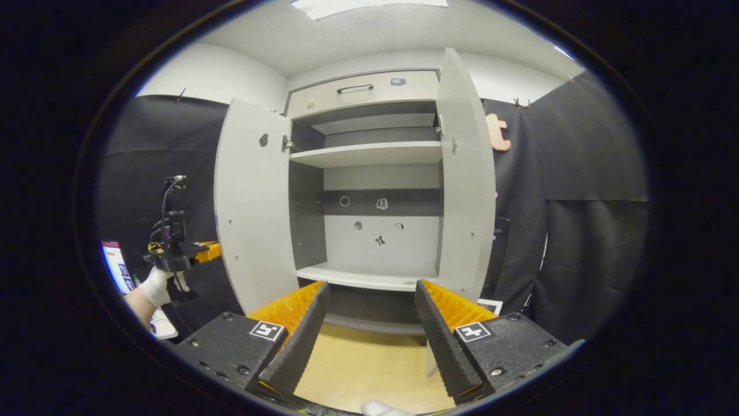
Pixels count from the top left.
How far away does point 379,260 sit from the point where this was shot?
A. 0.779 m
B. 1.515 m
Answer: A
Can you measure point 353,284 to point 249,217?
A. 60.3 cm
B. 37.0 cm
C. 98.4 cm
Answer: B
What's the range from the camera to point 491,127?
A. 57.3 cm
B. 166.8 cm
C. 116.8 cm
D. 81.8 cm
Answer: D
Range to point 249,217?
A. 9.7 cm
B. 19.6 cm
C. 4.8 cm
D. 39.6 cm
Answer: D
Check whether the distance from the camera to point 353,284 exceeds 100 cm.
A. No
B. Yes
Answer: A
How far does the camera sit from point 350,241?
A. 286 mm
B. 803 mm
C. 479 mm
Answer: B
